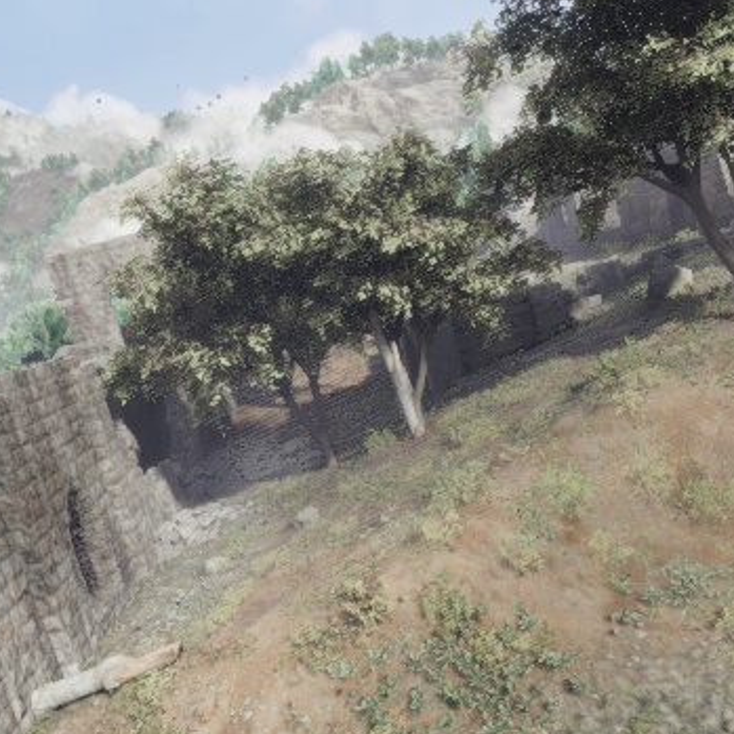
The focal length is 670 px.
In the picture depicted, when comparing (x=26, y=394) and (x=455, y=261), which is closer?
(x=26, y=394)

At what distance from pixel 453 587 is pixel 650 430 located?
607cm

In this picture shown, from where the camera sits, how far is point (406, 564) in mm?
12036

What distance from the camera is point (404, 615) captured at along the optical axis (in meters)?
11.1

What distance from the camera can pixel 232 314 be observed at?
69.8ft

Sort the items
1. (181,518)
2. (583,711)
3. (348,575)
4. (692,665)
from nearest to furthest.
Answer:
(583,711)
(692,665)
(348,575)
(181,518)

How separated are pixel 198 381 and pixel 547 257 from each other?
1057 centimetres

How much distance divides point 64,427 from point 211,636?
7.35 m

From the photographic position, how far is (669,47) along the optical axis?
15.4 metres

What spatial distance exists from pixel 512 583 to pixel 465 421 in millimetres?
7995

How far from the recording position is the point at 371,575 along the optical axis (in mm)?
12117

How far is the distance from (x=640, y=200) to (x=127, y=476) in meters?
40.3

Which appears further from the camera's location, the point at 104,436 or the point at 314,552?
the point at 104,436

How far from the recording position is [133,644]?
43.2 feet

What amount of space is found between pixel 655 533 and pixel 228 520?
1284 cm

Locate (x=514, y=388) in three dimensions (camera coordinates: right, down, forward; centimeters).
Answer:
(450, 73, 2053)

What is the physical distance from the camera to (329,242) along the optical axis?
61.0 feet

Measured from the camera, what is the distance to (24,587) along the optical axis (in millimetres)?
12623

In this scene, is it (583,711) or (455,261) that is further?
(455,261)

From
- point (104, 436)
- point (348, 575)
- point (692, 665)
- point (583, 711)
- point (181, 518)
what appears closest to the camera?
point (583, 711)

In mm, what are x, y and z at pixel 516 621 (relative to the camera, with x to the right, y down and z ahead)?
(2509, 4308, 10874)

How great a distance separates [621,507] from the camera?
1352 centimetres

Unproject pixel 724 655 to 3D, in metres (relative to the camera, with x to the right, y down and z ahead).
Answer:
(5.73, 4.64, 10.26)
